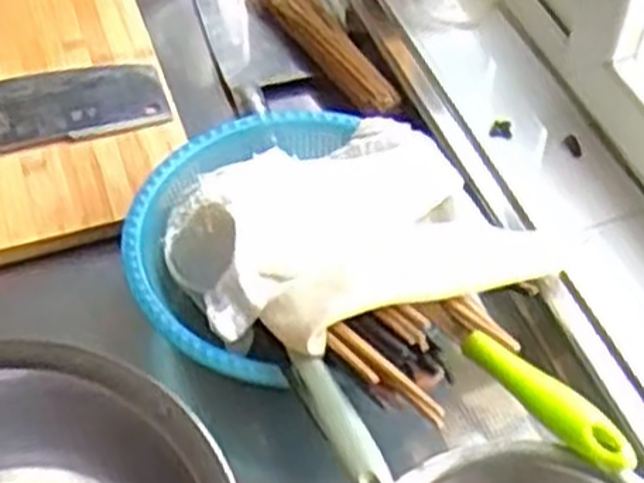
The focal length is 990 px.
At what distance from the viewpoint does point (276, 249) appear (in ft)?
2.111

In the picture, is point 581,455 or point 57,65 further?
point 57,65

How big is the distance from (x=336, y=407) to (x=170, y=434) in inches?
5.66

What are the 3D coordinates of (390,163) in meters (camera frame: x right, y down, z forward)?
(0.048, -0.055, 0.695)

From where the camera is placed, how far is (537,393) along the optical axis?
0.564m

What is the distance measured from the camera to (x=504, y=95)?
2.969 ft

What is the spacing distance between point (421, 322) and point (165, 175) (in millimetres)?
233

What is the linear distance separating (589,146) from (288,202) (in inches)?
9.61

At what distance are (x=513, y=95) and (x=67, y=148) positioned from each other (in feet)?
1.303

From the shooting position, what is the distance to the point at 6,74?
86.4 cm

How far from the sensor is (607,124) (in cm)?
72.3

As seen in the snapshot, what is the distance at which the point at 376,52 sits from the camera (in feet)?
3.118

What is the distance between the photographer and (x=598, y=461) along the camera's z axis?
54.9 cm

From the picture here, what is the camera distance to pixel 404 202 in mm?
674

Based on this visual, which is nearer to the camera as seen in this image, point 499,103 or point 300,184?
point 300,184

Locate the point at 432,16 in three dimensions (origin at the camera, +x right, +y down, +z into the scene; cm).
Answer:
(9.6, -19.4, 85.0)

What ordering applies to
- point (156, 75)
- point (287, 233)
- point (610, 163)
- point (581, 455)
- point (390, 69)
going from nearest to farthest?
point (581, 455), point (287, 233), point (610, 163), point (156, 75), point (390, 69)

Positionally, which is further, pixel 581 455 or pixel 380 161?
pixel 380 161

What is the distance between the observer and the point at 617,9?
0.685 m

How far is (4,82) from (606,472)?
1.895 feet

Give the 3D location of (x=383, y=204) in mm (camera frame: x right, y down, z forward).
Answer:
(42, -25, 670)

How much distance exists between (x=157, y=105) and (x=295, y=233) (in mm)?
239

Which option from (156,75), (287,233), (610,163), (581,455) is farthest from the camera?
(156,75)
